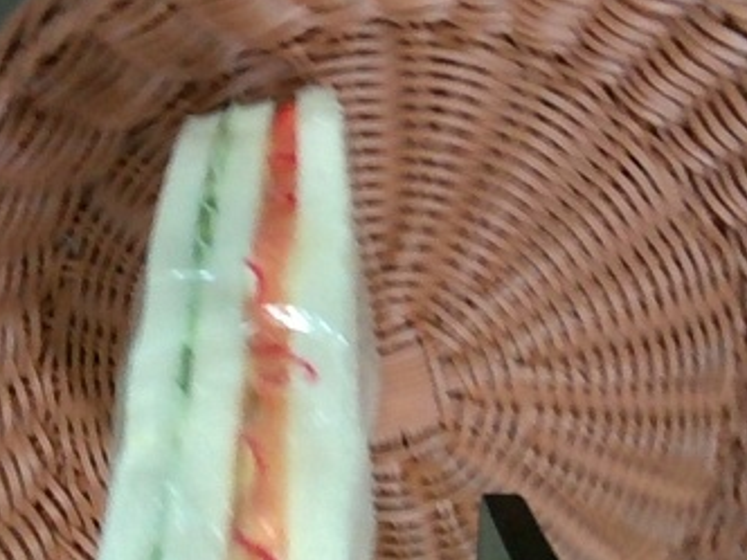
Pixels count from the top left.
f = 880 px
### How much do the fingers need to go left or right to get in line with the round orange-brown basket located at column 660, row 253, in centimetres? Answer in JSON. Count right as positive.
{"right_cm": 12.0}

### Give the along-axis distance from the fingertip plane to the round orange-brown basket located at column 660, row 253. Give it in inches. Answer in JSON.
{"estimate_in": 3.8}

